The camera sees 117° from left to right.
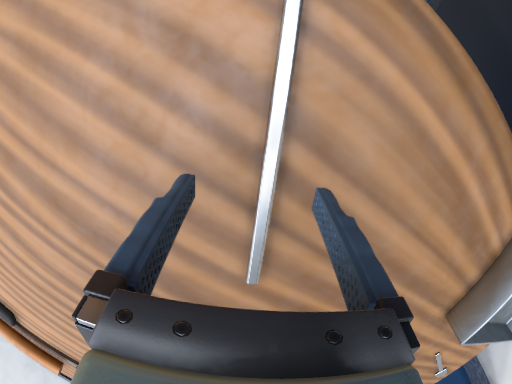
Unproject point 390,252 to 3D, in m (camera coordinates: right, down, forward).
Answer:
(0.169, 0.076, 0.278)

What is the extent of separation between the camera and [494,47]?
2.485 feet

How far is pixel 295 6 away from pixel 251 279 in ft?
0.915

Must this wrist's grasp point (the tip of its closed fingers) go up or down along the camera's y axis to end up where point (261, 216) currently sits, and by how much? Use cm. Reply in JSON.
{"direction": "down", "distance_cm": 2.4}

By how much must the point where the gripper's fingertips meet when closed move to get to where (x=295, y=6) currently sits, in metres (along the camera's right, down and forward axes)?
(0.032, -0.147, -0.009)

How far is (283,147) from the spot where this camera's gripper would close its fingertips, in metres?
0.072

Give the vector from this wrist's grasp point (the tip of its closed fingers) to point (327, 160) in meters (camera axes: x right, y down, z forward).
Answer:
(0.067, -0.029, 0.059)

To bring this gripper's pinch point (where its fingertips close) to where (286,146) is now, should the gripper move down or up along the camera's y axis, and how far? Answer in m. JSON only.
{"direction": "up", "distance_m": 0.041}

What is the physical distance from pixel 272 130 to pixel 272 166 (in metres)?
0.032

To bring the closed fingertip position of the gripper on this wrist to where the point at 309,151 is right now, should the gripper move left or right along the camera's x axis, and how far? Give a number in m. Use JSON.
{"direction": "right", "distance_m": 0.049}

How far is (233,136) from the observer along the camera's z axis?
0.716ft

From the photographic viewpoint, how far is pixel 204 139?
0.219 metres

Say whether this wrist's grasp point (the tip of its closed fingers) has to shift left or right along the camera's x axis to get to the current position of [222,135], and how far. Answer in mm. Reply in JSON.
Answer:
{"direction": "left", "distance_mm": 29}

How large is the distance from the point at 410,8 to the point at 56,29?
350mm

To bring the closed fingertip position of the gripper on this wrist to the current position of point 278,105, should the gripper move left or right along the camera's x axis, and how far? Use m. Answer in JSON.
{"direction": "right", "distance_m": 0.019}

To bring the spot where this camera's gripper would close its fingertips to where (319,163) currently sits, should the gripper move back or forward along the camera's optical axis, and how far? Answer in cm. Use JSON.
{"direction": "forward", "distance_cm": 6.0}

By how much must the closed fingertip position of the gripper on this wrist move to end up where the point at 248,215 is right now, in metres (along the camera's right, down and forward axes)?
(-0.007, 0.024, 0.085)

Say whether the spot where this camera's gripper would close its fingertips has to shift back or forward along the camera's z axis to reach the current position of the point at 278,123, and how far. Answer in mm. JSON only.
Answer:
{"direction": "forward", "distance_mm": 35}

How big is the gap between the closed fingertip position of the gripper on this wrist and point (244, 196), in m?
0.077

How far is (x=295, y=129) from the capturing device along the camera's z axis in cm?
21.5
